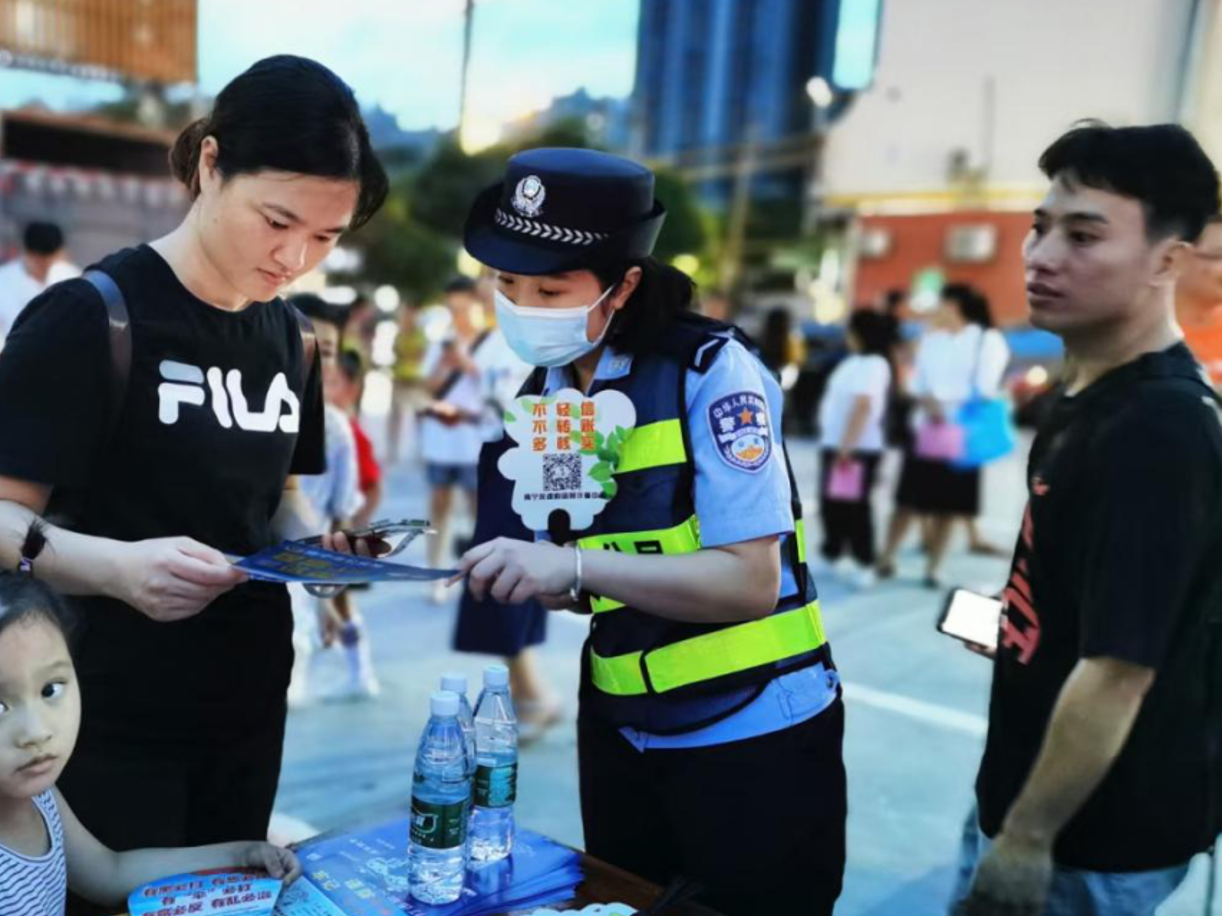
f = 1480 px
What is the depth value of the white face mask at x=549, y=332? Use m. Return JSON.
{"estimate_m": 1.74}

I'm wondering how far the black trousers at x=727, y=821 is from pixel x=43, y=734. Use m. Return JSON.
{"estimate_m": 0.79}

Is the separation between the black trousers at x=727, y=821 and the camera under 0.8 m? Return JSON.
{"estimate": false}

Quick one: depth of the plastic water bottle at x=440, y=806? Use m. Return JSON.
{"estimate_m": 1.60}

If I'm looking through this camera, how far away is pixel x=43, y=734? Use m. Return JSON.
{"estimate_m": 1.43}

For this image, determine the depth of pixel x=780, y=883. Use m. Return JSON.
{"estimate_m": 1.74}

